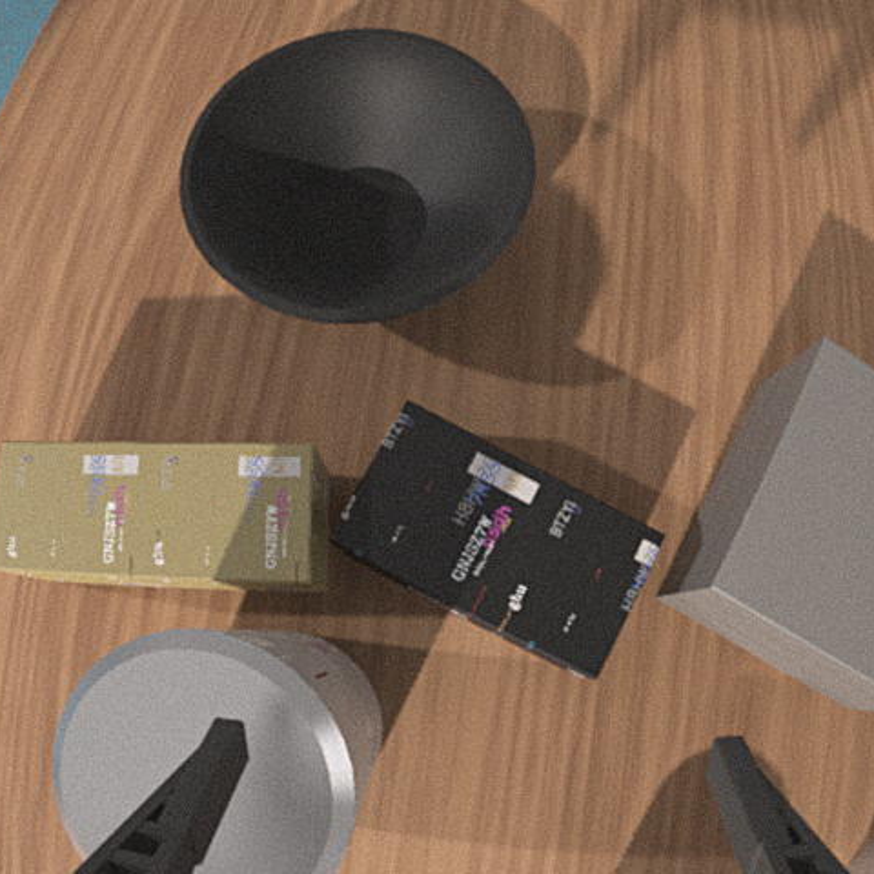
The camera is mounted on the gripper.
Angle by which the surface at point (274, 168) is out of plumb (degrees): 45
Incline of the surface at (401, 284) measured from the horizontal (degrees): 44
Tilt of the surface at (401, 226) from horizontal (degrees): 0
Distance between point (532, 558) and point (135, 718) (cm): 13.3
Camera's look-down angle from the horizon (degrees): 76
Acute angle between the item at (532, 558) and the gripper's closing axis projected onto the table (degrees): 25
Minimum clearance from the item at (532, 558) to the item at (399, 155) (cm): 2.6
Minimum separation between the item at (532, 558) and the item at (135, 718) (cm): 3.0
